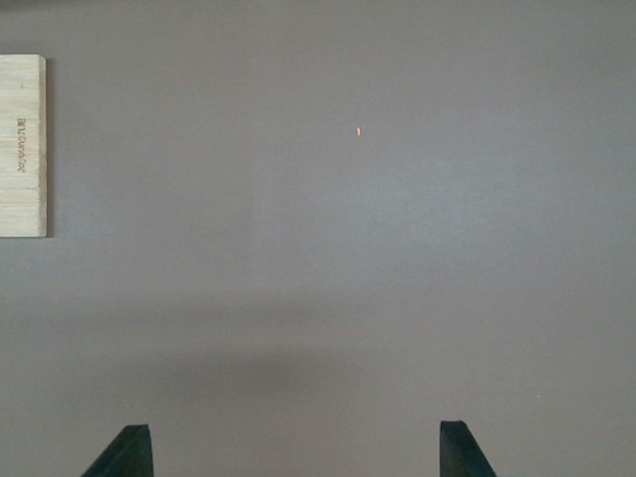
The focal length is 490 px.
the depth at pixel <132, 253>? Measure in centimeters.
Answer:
64.8
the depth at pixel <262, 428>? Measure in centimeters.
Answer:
63.4
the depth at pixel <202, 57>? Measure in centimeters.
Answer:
64.7
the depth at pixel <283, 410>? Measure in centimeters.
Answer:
63.3
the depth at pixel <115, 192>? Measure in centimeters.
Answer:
65.1
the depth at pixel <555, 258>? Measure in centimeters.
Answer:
61.6
